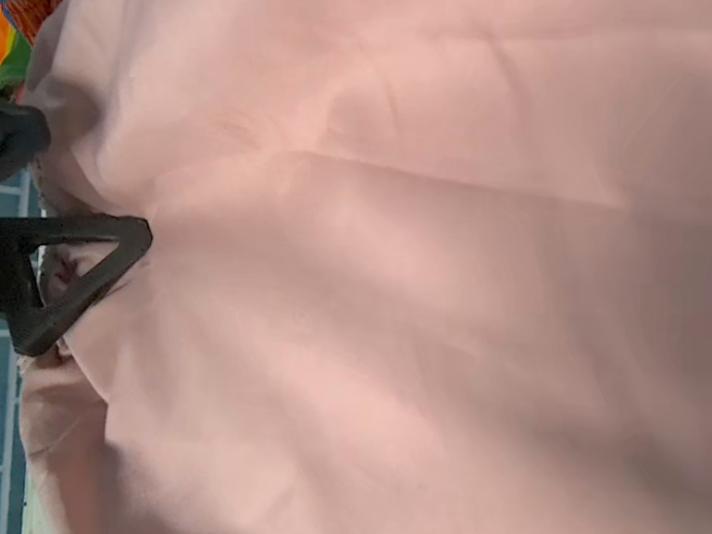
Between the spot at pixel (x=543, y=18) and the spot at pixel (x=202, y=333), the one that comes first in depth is the spot at pixel (x=543, y=18).
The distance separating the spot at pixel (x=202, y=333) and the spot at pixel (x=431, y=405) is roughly 11.8 centimeters.
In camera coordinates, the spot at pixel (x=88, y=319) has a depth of 30.6 centimeters.
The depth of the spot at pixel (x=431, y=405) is 14.0 centimeters.
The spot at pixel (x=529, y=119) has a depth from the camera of 12.2 centimeters.
